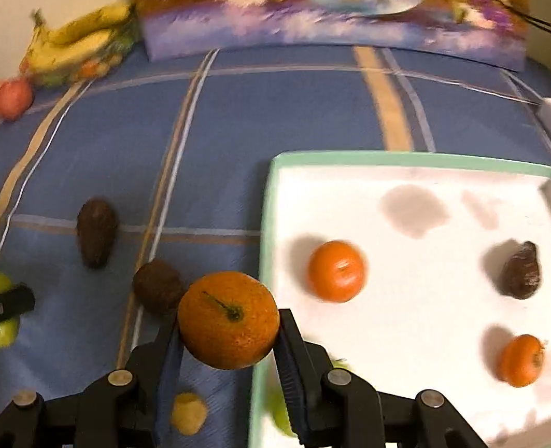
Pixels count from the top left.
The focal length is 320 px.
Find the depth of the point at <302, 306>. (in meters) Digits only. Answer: 0.203
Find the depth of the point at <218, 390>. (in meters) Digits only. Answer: 0.178
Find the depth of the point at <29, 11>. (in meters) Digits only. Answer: 0.349
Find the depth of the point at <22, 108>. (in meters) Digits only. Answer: 0.379
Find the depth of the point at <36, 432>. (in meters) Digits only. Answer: 0.045
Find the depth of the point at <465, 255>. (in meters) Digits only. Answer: 0.213
